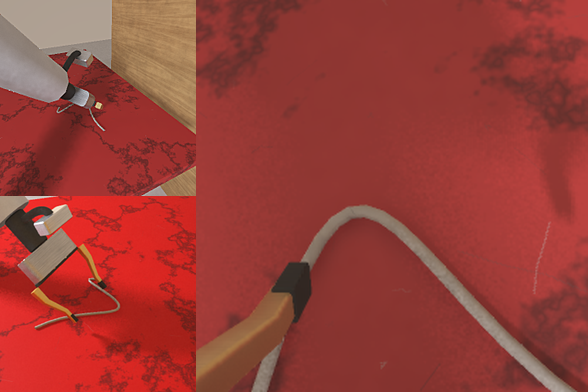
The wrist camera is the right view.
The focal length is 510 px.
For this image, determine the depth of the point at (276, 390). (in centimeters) 20.1 cm.
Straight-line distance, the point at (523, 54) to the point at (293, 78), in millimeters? 114 mm.
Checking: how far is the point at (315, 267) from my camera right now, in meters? 0.218 m.
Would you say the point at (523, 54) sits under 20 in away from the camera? Yes.
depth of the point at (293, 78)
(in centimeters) 26.5 cm.
